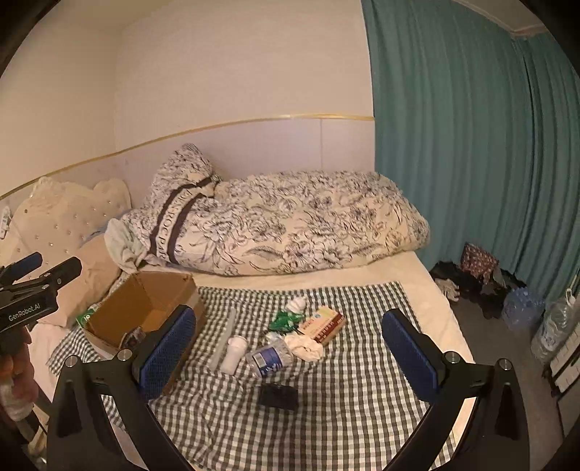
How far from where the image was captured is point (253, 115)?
1234 mm

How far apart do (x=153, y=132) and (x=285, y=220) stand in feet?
4.563

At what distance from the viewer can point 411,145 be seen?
1.216m

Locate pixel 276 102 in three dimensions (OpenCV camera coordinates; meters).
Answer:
(-0.082, -0.868, 1.184)

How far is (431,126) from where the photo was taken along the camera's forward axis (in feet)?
3.655

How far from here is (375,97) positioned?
108.9 centimetres

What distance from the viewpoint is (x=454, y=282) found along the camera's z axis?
1428 millimetres

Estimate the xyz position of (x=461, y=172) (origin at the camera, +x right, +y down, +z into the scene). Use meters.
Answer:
(1.255, -0.518, 1.222)

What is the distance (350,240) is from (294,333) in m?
0.402

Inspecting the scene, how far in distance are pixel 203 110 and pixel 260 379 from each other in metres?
1.544

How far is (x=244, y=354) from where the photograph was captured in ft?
1.570

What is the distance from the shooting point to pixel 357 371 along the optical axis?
406mm

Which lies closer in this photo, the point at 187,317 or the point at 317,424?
the point at 187,317

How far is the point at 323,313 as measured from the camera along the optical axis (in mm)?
547

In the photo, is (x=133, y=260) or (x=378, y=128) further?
(x=378, y=128)

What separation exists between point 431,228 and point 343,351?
4.670ft

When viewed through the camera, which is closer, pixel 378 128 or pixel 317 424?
pixel 317 424

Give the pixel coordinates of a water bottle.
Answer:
(270, 357)
